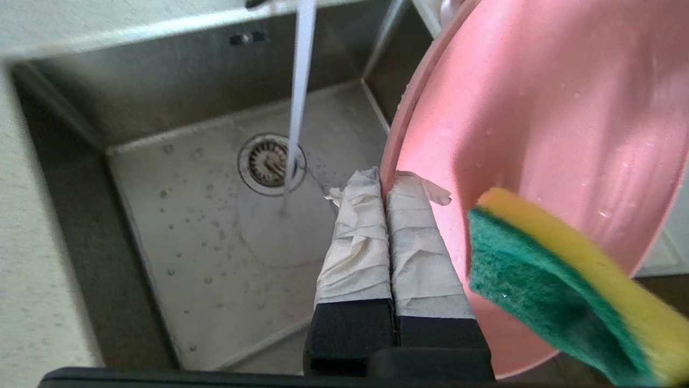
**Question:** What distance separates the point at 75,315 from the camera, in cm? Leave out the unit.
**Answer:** 29.5

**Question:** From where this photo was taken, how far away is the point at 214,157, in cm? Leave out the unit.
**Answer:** 59.1

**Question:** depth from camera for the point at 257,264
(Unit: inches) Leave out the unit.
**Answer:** 21.9

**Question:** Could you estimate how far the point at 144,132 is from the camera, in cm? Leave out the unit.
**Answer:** 55.0

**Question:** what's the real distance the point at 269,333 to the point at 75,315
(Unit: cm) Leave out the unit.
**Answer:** 27.8

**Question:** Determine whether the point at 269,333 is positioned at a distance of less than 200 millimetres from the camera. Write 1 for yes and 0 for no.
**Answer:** 0

